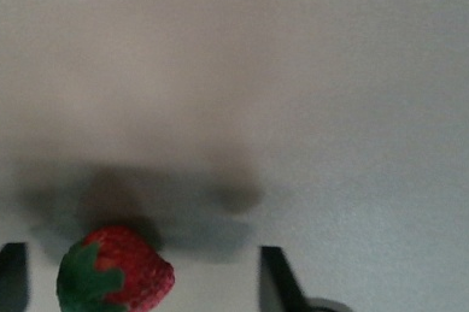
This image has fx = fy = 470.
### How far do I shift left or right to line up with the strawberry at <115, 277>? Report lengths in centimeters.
Looks like 0.7 centimeters to the left.

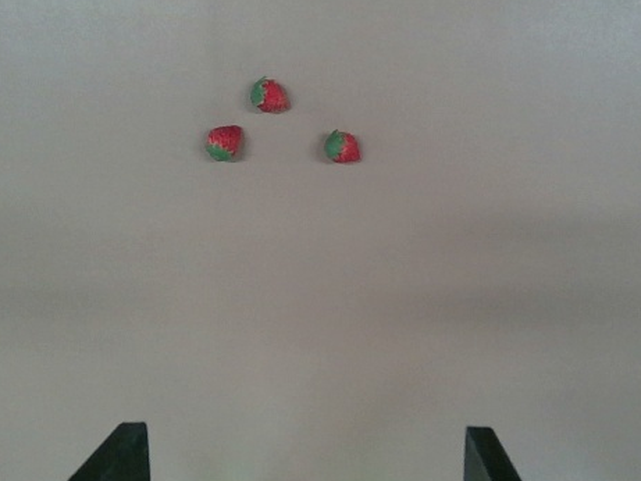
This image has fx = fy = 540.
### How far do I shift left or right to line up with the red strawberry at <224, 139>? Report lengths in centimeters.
Looks like 10.6 centimeters to the left.

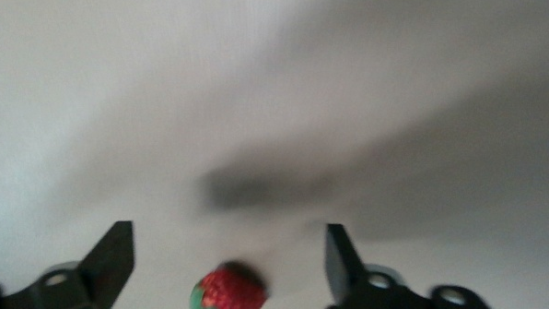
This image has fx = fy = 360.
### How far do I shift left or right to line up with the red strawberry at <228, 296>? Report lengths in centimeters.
Looks like 0.3 centimeters to the left.

